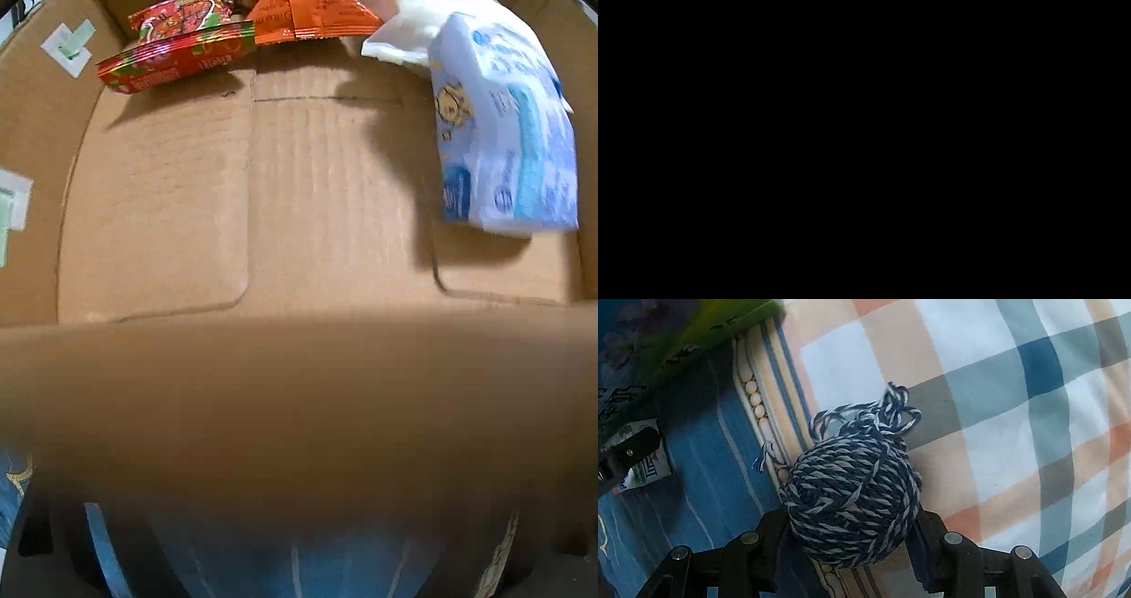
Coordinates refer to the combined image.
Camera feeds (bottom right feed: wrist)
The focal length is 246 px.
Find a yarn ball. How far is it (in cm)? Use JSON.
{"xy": [852, 495], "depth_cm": 8.1}
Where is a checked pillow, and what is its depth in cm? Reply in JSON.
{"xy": [971, 336], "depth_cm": 11.6}
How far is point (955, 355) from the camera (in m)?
0.117
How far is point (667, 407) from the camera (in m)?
0.140
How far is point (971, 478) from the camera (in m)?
0.120
